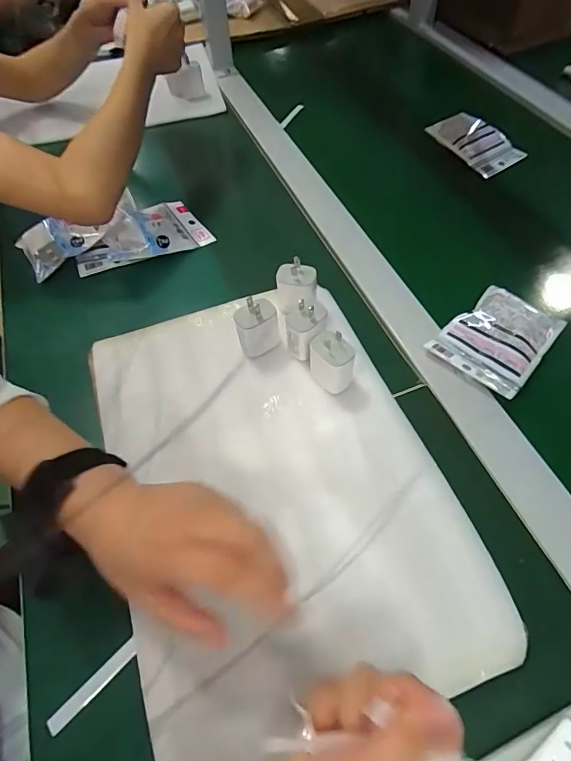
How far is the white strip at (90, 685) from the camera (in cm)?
31.6
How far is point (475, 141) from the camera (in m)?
0.675
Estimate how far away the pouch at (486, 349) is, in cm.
46.1
